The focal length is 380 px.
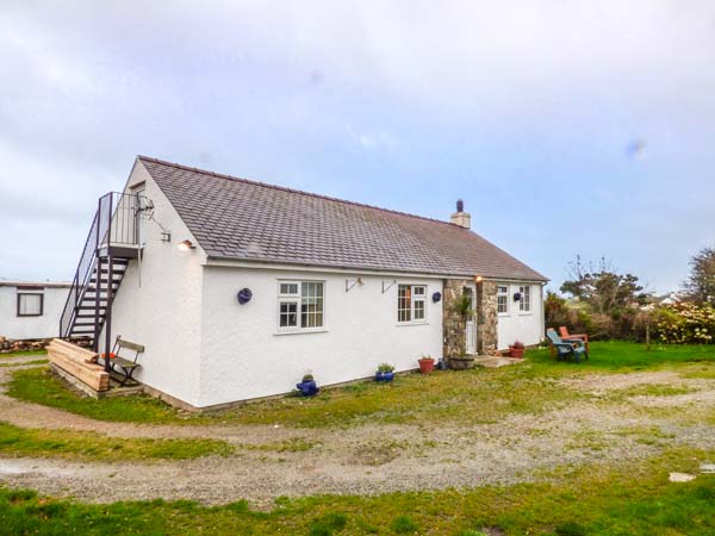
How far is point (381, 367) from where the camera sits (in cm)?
1123

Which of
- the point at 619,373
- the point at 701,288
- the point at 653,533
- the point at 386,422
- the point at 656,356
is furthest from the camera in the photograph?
the point at 701,288

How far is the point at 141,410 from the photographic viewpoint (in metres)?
8.17

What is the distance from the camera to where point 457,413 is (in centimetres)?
785

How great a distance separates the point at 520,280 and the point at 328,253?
10.8 metres

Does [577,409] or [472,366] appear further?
[472,366]

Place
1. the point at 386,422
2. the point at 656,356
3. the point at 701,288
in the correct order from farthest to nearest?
1. the point at 701,288
2. the point at 656,356
3. the point at 386,422

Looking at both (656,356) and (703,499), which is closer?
(703,499)

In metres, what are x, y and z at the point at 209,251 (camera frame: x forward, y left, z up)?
(8.00, 3.15, 0.34)

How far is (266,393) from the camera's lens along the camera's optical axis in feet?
29.2

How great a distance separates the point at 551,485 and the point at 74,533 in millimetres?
5096

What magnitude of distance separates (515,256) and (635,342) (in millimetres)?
7050

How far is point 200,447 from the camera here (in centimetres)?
601

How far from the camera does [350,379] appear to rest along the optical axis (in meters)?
10.7

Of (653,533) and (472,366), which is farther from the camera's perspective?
(472,366)

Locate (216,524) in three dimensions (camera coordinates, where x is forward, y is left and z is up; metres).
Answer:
(3.71, 1.39, -2.53)

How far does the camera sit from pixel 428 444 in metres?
6.07

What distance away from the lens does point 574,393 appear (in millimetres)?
9430

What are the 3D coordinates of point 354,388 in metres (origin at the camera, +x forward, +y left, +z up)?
(10.19, 0.08, -3.27)

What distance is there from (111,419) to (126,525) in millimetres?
4779

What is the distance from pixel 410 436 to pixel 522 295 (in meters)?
13.4

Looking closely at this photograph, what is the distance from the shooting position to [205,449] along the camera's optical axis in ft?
19.4

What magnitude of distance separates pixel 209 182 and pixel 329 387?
7.17 metres
